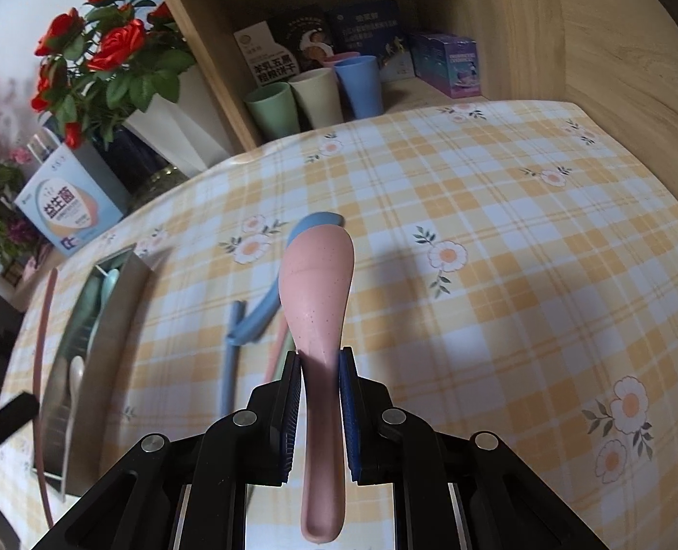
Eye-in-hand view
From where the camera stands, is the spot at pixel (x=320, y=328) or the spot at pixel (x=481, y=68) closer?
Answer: The spot at pixel (x=320, y=328) is nearer the lens.
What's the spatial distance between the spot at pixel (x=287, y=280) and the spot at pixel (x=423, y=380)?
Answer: I get 0.099m.
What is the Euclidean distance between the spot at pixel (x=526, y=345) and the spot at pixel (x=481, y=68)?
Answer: It's about 0.492m.
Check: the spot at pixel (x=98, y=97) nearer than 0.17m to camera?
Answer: No
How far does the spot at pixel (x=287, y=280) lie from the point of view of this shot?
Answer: Close to 0.138m.
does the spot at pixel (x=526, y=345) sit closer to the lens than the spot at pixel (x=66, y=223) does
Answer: Yes
